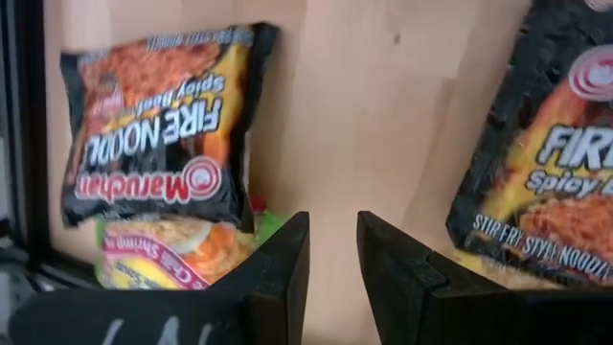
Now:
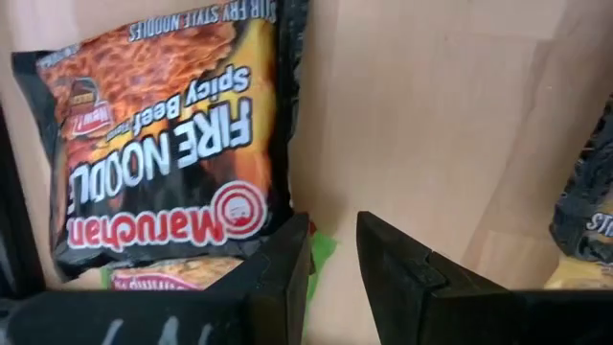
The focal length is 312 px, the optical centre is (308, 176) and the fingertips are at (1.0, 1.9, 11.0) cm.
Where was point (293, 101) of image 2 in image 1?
[256, 103]
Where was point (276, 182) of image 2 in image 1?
[232, 159]
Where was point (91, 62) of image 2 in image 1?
[116, 63]
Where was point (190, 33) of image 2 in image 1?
[187, 48]
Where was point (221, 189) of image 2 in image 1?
[191, 161]
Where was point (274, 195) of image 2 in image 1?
[228, 168]
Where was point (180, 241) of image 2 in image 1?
[156, 197]
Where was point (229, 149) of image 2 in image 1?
[201, 133]
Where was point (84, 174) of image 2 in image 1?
[96, 143]
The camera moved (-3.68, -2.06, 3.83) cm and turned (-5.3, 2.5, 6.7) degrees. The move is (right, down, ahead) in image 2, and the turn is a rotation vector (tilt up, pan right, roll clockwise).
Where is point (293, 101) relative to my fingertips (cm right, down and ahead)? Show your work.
Same point in image 1: (256, 103)
Lens distortion: small
Without the rotation = (256, 103) rotated by (5.3, -2.5, -6.7) degrees = (230, 79)
Shift in x = 230 − 293 = -63 px
Pixels from centre = 230 − 308 = -78 px
Depth = (focal length × move right − pixels from centre × move ahead) ÷ shift = (312 × (-3.68) − (-78) × 3.83) ÷ (-63) = (-1148.16 − (-298.74)) ÷ (-63) = -849.42 ÷ (-63) = 13.5 cm
Right of the camera = (x − centre x) × depth ÷ focal length = (293 − 308) × 13.5 ÷ 312 = -0.6 cm
Down from the camera = (y − centre y) × depth ÷ focal length = (101 − 176) × 13.5 ÷ 312 = -3.2 cm
From the fingertips = (right, down, depth) − fingertips = (-0.6, -3.2, 13.5) − (1.0, 1.9, 11.0) = (-1.6, -5.1, 2.5) cm
Would closing now pinch that exact spot? no
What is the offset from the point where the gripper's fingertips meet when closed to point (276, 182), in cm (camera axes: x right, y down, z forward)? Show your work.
Same point in image 1: (232, 159)
Lens distortion: small
Without the rotation = (232, 159) rotated by (5.3, -2.5, -6.7) degrees = (214, 140)
Shift in x = 214 − 276 = -62 px
Pixels from centre = 214 − 308 = -94 px
Depth = (focal length × move right − pixels from centre × move ahead) ÷ shift = (312 × (-3.68) − (-94) × 3.83) ÷ (-62) = (-1148.16 − (-360.02)) ÷ (-62) = -788.14 ÷ (-62) = 12.7 cm
Right of the camera = (x − centre x) × depth ÷ focal length = (276 − 308) × 12.7 ÷ 312 = -1.3 cm
Down from the camera = (y − centre y) × depth ÷ focal length = (182 − 176) × 12.7 ÷ 312 = 0.2 cm
From the fingertips = (right, down, depth) − fingertips = (-1.3, 0.2, 12.7) − (1.0, 1.9, 11.0) = (-2.3, -1.7, 1.7) cm
Would closing now pinch that exact spot? no
